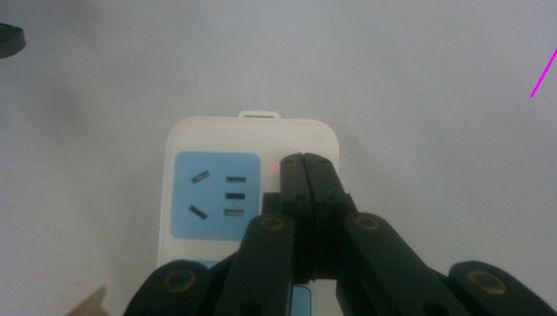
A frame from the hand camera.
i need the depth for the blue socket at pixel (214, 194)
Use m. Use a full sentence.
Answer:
The z-distance from the camera to the blue socket at pixel (214, 194) is 0.113 meters.
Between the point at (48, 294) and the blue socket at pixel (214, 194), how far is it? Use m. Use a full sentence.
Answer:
The 3D distance between the blue socket at pixel (214, 194) and the point at (48, 294) comes to 0.105 meters.
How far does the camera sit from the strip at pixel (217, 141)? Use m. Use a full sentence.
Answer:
The depth of the strip at pixel (217, 141) is 0.116 meters.
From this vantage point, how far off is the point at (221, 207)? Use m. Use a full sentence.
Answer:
The range from the camera to the point at (221, 207) is 0.112 meters.
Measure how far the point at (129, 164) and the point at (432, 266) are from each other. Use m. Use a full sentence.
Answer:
From the point at (129, 164) to the point at (432, 266) it is 0.158 meters.
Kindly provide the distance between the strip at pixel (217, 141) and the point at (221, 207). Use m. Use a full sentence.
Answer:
A string stretched from the strip at pixel (217, 141) to the point at (221, 207) would measure 0.026 meters.
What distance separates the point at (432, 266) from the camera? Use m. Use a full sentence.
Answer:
The point at (432, 266) appears at a camera distance of 0.137 meters.
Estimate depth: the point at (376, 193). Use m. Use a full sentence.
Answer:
The point at (376, 193) appears at a camera distance of 0.141 meters.
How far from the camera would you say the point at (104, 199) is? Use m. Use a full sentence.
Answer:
In this image, the depth of the point at (104, 199) is roughly 0.143 meters.
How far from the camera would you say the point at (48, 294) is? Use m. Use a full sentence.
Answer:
The point at (48, 294) sits 0.138 meters from the camera.
